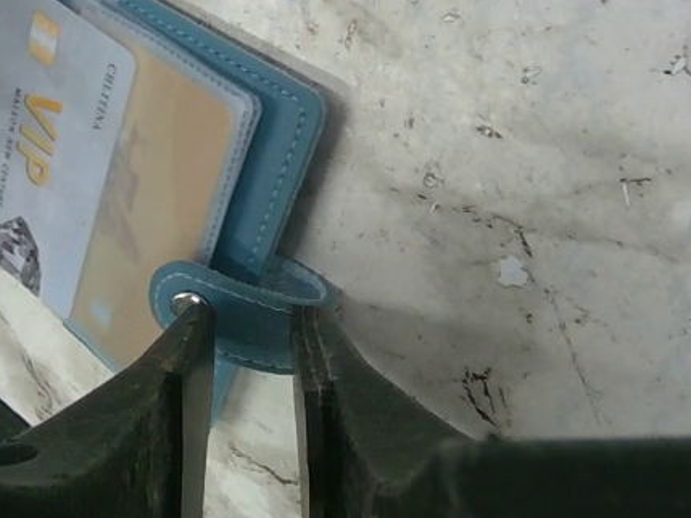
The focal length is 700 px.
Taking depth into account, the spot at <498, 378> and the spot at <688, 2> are 0.08 m apart.
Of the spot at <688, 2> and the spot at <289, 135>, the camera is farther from the spot at <289, 135>.
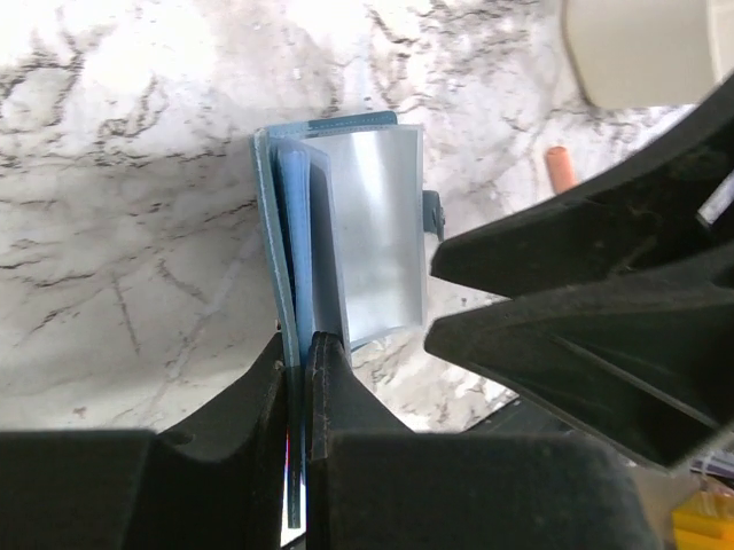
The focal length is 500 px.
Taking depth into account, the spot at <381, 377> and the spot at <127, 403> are 0.13 m apart.
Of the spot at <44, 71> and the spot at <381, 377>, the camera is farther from the spot at <381, 377>.
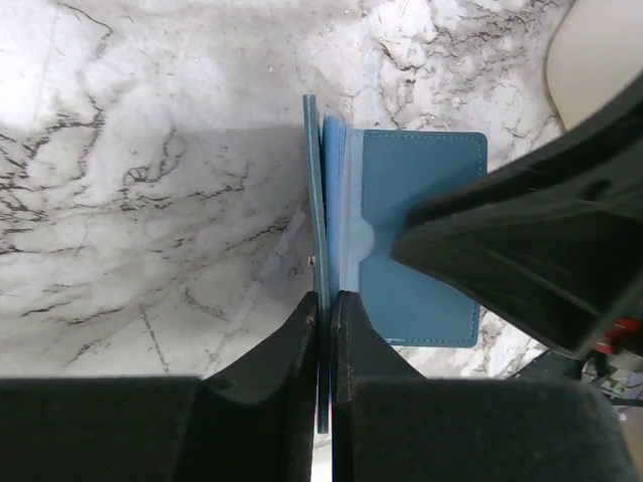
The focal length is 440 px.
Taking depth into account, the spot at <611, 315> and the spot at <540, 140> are 0.20 m apart.
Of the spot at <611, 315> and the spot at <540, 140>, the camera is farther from the spot at <540, 140>.
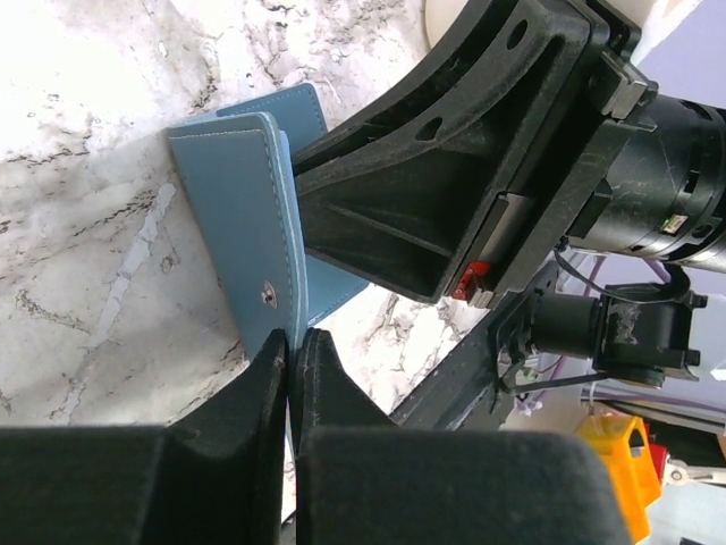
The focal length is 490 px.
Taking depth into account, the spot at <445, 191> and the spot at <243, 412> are 0.11 m apart.
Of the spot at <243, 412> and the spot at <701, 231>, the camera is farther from the spot at <701, 231>.
